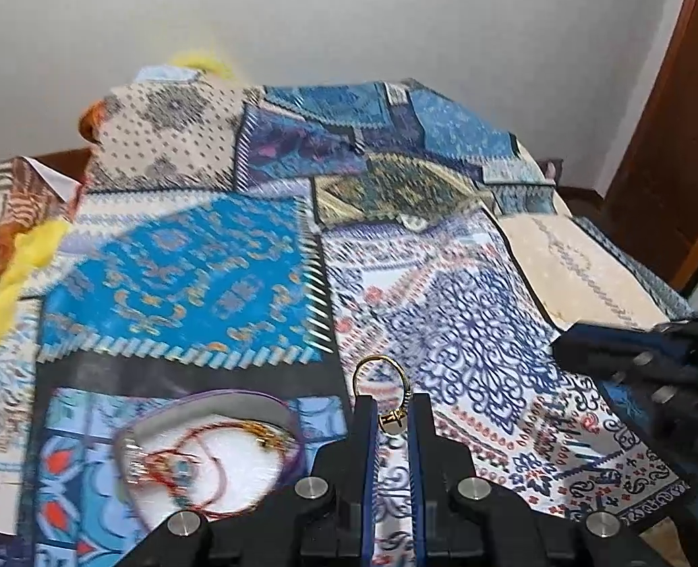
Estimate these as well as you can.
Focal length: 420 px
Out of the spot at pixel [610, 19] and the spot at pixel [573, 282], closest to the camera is the spot at pixel [573, 282].
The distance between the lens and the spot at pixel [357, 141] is 69.3 cm.
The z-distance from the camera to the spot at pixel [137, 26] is 105.8 cm.
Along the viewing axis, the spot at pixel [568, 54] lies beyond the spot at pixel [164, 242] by 115.2 cm.
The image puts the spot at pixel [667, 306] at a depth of 34.5 cm.
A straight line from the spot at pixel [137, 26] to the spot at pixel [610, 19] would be 197.0 cm long.
